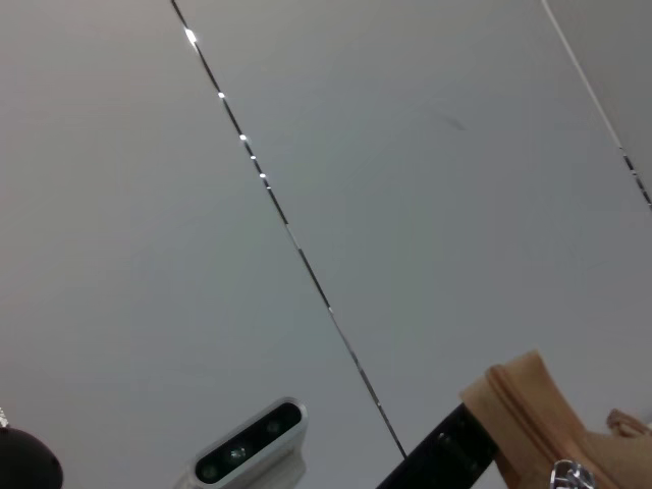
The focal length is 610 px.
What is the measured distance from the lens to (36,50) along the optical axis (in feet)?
2.376

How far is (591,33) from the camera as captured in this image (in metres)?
0.738

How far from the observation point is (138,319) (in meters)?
0.728

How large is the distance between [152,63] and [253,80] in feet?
0.390

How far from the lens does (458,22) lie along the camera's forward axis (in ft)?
2.486

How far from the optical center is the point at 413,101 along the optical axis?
0.753 meters

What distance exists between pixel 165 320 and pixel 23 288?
0.541 ft

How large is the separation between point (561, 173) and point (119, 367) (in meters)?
0.579

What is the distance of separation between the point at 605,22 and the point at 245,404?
613 mm

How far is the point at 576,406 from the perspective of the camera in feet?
2.486

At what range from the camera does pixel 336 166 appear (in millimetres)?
746

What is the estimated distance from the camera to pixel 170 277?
731mm

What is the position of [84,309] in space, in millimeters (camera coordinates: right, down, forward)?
(-290, 74, 724)

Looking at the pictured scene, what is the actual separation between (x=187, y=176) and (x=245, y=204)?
2.92 inches

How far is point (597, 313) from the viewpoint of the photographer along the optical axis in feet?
2.499

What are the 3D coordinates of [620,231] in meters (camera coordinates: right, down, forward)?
(0.354, -0.017, 0.765)

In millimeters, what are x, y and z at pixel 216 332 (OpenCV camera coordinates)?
(-138, 103, 733)

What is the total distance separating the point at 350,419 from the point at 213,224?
285 millimetres
